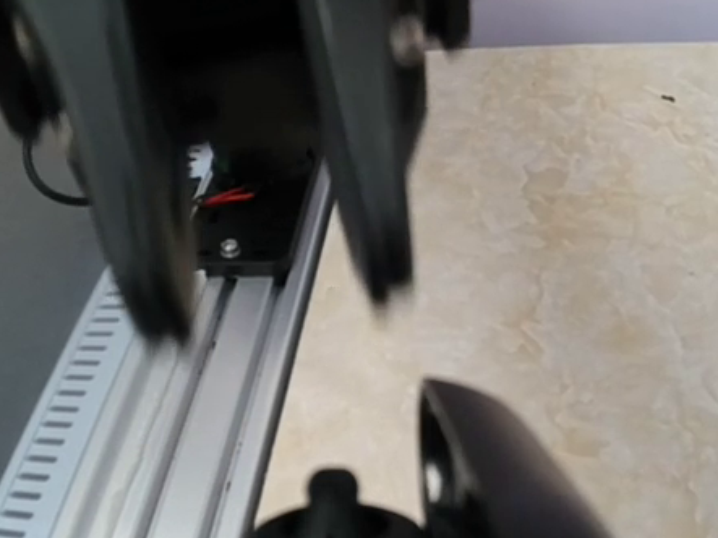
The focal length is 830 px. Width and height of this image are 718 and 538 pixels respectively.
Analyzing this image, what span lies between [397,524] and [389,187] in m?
0.04

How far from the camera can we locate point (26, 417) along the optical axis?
0.41m

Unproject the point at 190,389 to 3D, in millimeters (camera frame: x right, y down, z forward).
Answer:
(-86, 62, 416)

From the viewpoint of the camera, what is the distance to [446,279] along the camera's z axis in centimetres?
45.2

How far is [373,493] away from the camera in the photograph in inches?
13.97

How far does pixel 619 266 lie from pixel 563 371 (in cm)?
8.4

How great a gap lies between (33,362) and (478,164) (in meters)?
0.30

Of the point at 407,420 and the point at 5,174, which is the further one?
the point at 5,174

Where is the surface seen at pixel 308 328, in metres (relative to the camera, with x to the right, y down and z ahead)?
(-0.027, 0.031, 0.438)

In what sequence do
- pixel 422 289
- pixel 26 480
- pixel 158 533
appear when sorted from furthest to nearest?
pixel 422 289
pixel 26 480
pixel 158 533

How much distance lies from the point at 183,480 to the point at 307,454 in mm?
58

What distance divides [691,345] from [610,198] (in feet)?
0.41

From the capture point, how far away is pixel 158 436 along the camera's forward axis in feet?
1.29

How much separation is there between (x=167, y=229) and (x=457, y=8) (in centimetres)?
9.5

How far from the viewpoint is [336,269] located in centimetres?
47.1

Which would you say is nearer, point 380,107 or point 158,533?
point 380,107

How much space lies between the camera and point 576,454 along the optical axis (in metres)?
0.36

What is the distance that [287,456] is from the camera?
0.38 m

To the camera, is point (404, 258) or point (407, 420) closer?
point (404, 258)

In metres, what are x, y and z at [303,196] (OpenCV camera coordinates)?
(-0.034, -0.045, 0.512)

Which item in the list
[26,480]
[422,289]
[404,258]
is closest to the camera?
[404,258]

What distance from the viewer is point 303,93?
160 mm

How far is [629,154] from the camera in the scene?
517 mm
